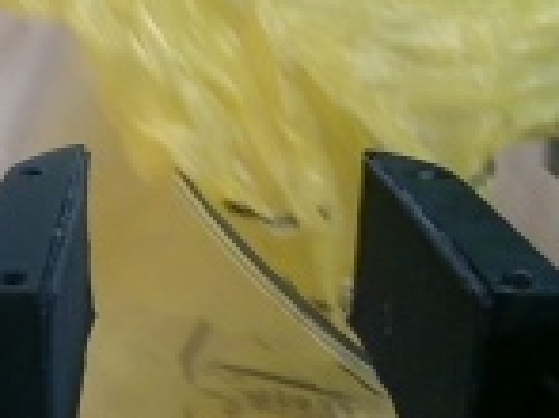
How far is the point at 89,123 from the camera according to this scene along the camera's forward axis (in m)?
0.344

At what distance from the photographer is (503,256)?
0.270 ft

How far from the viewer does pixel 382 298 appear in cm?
10.0

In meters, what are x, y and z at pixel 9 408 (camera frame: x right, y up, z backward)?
(-0.025, -0.018, -0.073)

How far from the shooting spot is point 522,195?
1.635ft

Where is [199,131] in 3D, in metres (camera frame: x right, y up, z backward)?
(-0.015, 0.015, -0.153)

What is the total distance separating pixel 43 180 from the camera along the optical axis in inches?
3.63

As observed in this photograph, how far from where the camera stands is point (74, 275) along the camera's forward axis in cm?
8.4

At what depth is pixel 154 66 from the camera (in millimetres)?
151

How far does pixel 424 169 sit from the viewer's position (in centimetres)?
10.2

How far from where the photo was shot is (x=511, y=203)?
48.8 centimetres
